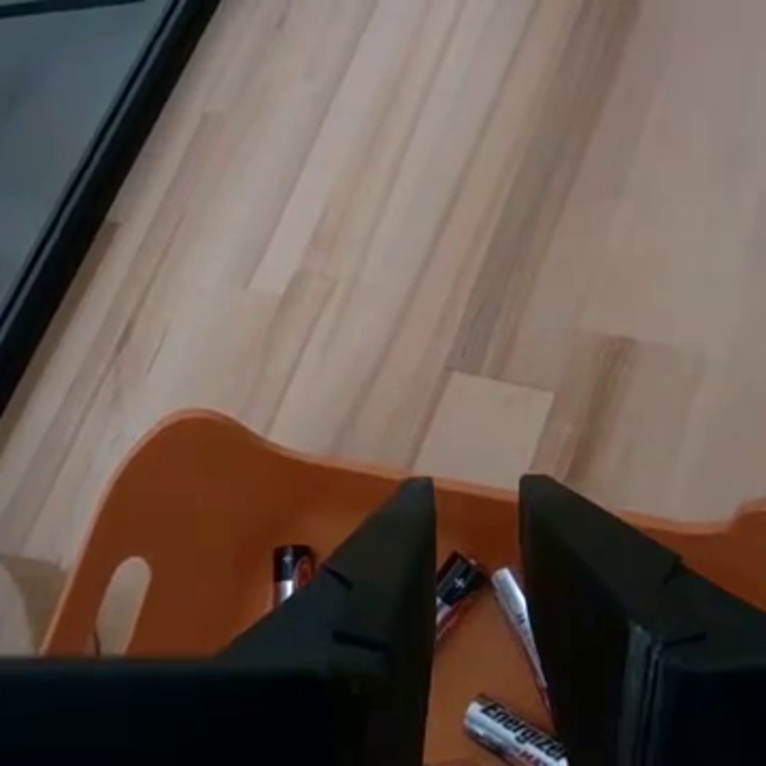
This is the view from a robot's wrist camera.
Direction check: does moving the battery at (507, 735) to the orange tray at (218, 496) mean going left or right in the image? left
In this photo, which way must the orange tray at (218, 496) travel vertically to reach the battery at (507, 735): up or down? down
